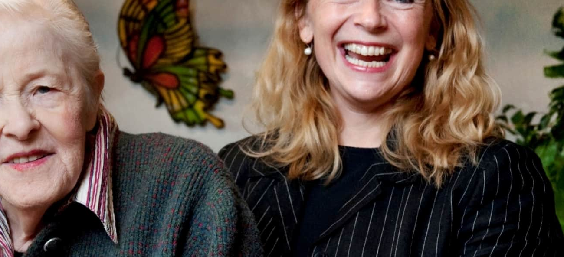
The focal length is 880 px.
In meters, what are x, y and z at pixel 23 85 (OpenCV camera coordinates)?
(-0.38, -0.06, 1.28)

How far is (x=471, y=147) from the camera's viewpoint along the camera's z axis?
1.77m

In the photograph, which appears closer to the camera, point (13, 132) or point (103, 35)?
point (13, 132)

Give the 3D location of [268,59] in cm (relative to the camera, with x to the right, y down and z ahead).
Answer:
(-3, -16, 208)

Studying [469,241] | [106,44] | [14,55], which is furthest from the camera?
[106,44]

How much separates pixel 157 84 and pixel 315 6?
1.54 meters

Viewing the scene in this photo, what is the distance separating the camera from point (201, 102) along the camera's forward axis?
10.9 ft

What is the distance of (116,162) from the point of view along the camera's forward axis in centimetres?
146

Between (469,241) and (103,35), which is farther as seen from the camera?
(103,35)

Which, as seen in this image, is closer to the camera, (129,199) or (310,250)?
(129,199)

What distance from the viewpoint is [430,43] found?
6.19 ft

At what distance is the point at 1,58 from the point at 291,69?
2.87ft

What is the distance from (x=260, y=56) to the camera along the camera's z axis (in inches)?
133

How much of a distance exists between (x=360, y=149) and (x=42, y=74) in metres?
0.80

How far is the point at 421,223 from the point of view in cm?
172

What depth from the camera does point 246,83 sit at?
337 cm

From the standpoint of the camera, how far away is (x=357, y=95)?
1.80m

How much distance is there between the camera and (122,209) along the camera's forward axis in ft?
4.63

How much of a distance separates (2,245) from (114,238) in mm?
208

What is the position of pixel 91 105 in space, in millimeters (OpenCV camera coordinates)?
(-303, -37, 1382)

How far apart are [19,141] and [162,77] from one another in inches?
80.0

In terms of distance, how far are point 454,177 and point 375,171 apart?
0.16 m

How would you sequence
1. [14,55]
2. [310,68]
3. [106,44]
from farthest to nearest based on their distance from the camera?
[106,44] → [310,68] → [14,55]
